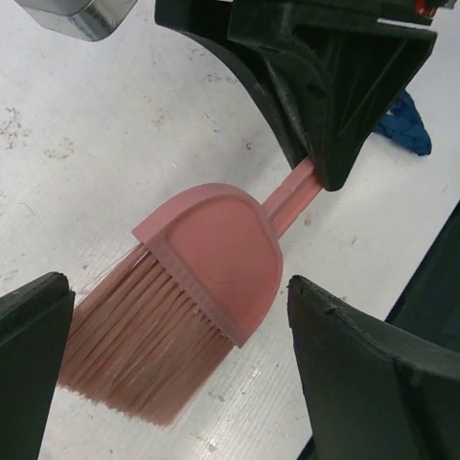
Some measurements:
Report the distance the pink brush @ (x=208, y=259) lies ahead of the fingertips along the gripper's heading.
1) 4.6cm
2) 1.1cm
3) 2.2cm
3) 2.2cm
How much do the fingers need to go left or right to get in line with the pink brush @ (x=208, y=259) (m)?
right by 0.012m
